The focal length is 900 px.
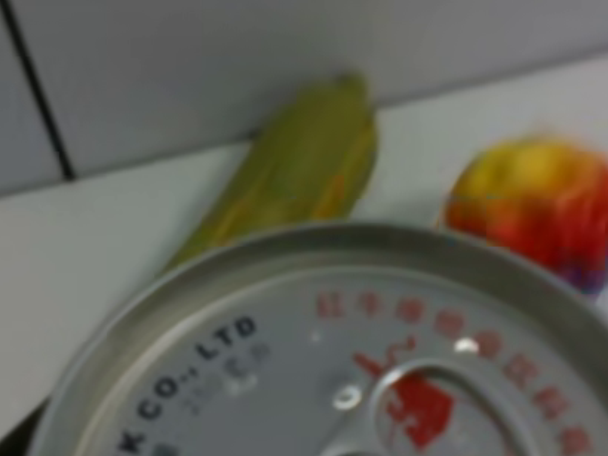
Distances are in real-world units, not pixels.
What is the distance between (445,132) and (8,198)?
197 mm

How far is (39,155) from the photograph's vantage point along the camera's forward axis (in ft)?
1.233

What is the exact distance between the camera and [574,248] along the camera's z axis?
305mm

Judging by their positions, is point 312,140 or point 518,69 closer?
point 312,140

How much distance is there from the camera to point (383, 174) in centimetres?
39.9

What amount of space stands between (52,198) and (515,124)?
0.212 meters

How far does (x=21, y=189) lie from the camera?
38.6cm

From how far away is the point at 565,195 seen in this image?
1.000 feet

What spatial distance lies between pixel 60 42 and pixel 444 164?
17.3 cm

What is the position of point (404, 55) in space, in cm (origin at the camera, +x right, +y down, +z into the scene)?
(4.6, -7.8, 41.0)

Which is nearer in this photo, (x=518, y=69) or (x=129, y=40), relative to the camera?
(x=129, y=40)

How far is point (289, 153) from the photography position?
1.139ft

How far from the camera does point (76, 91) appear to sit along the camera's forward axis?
0.359 metres

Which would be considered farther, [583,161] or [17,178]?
[17,178]

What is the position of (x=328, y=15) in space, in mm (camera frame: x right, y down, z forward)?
(10, -89, 377)

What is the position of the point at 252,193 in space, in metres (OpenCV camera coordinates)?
(-0.019, -0.013, 0.333)

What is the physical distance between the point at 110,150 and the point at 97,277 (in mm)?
62

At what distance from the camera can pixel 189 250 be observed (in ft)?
1.045

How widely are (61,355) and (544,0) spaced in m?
0.266

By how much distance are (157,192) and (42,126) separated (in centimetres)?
5.4

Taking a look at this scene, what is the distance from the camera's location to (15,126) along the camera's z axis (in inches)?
14.22
